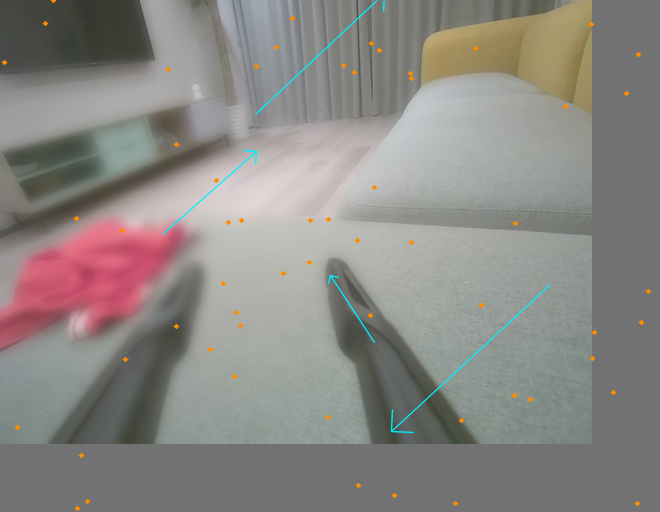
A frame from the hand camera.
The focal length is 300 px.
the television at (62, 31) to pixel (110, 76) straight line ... 0.43 meters
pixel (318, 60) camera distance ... 3.54 meters
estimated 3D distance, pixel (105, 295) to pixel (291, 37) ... 3.88 meters
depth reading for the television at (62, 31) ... 1.83 meters
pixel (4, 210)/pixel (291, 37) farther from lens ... pixel (291, 37)
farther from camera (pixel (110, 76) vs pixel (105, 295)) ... pixel (110, 76)
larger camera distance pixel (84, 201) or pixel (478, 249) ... pixel (84, 201)
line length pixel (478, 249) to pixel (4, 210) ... 2.34 meters
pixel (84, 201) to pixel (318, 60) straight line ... 2.81 meters
